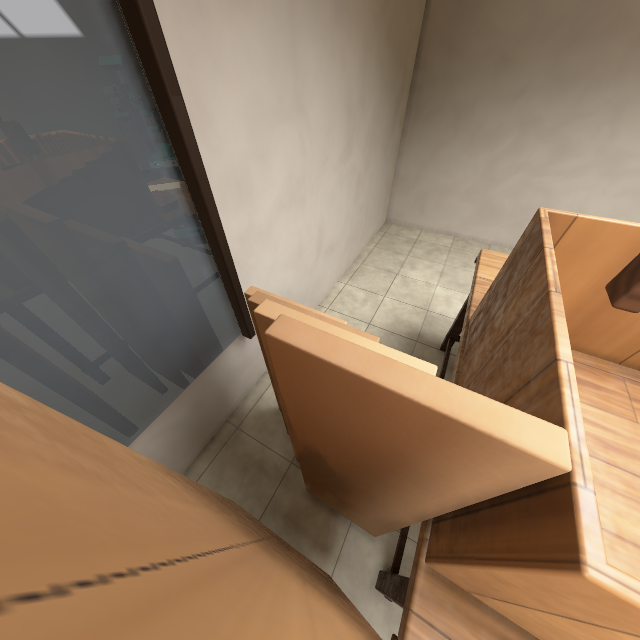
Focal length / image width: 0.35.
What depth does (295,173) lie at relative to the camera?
1395 mm

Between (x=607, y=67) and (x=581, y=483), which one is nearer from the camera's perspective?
(x=581, y=483)

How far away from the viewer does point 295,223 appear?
1.568 m

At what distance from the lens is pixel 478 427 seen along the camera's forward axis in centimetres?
28.7

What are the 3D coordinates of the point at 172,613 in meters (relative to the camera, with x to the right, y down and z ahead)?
(-0.057, 0.113, 0.096)

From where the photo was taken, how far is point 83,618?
0.222 ft

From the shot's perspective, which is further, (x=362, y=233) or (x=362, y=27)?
(x=362, y=233)

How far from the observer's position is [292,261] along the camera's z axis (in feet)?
5.564

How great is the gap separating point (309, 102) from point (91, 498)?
5.546 feet

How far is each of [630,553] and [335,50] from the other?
2.206m

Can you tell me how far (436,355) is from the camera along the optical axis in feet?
6.499

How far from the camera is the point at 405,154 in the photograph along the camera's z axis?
2.948 metres

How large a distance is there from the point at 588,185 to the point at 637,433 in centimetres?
285.0

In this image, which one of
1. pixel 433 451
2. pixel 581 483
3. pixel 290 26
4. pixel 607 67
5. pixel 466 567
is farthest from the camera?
pixel 607 67

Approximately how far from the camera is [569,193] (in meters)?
2.493

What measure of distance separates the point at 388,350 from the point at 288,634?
38.8 centimetres

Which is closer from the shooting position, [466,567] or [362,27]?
[466,567]

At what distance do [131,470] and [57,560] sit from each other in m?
0.247

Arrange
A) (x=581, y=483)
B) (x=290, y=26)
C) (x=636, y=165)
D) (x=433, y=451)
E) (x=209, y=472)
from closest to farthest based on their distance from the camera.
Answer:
(x=581, y=483) < (x=433, y=451) < (x=290, y=26) < (x=209, y=472) < (x=636, y=165)

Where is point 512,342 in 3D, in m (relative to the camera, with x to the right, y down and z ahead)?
(0.429, 0.050, 0.555)

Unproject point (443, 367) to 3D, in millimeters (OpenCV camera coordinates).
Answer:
(836, 322, 1685)

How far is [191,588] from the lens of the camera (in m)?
0.124

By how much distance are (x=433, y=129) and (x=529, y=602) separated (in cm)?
350.7
